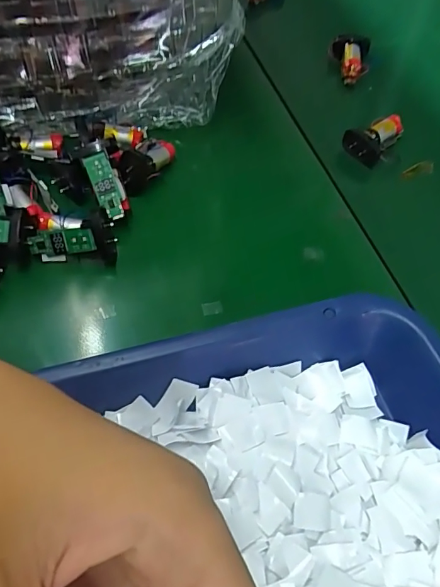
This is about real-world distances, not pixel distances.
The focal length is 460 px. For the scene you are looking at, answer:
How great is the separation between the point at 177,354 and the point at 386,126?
258 millimetres

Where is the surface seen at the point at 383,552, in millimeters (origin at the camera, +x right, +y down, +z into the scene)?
(72, 115, 202)

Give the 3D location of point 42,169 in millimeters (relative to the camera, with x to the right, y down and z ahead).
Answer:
(-123, -86, 316)

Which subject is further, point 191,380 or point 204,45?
point 204,45

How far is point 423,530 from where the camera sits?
208 mm

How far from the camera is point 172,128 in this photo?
36.6 centimetres

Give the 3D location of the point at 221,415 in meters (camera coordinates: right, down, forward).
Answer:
(0.001, 0.062, 0.231)

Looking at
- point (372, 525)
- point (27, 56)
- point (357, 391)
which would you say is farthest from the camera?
point (27, 56)

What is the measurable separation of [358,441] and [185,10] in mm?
282

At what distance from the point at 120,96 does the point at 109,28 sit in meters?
0.050

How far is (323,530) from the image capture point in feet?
0.672

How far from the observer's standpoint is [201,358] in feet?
0.764

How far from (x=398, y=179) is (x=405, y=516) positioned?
0.835 ft

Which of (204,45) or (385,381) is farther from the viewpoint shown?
(204,45)

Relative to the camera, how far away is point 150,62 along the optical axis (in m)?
0.321

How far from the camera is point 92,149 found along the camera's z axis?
0.293 metres

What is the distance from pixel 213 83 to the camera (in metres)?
0.344

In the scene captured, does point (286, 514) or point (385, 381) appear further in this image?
point (385, 381)

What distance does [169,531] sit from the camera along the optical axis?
0.102 m

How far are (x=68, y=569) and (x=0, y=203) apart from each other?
24.1cm

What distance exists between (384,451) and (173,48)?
0.295 metres

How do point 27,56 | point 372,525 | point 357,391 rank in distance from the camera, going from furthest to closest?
point 27,56 > point 357,391 > point 372,525

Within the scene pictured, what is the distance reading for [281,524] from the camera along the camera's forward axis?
20.6 centimetres
